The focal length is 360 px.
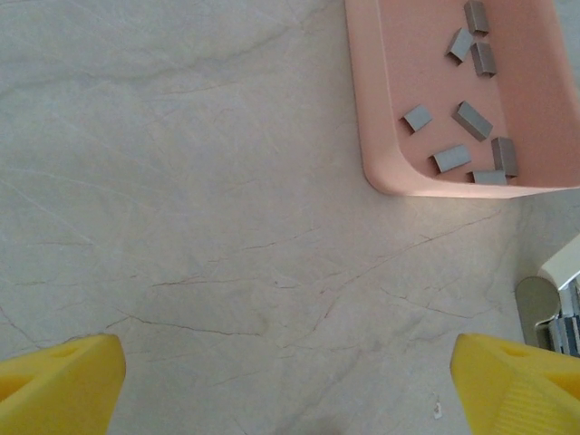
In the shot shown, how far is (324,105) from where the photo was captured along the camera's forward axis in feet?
0.689

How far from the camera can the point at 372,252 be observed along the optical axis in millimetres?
197

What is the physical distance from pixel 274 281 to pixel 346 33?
0.540ft

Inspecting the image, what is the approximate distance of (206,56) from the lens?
195 millimetres

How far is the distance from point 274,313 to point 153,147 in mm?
101

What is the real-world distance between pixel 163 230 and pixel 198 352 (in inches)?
2.30

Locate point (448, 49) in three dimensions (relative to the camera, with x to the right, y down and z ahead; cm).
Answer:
(11.4, -11.8, 24.6)

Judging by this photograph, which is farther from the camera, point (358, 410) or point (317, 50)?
point (317, 50)

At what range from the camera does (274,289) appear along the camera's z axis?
0.579 feet

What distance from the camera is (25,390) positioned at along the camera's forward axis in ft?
0.209

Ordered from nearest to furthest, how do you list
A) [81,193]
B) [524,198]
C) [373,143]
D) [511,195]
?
[81,193] → [373,143] → [511,195] → [524,198]

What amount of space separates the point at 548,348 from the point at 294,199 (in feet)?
0.568

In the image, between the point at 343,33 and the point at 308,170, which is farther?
the point at 343,33

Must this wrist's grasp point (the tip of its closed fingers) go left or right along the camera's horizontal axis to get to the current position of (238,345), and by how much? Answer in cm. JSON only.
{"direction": "left", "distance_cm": 2.2}

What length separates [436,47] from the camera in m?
0.245

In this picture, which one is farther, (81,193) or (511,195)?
(511,195)

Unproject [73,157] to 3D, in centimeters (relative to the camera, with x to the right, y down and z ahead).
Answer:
(-9.8, -2.9, 16.4)

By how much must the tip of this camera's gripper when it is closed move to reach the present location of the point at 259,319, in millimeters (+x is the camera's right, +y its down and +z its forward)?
(-13, 13, 79)

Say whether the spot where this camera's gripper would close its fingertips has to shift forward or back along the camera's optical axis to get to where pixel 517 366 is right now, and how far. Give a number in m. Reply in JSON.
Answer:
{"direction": "back", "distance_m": 0.022}

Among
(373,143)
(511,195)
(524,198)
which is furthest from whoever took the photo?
(524,198)

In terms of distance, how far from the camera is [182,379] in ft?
0.511

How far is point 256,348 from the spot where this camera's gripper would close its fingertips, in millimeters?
81

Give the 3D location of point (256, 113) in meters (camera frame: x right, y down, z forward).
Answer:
(-0.016, -0.058, 0.196)

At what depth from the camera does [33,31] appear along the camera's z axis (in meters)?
0.171

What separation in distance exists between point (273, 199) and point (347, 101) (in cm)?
8.1

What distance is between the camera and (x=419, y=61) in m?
0.237

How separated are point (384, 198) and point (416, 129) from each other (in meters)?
0.049
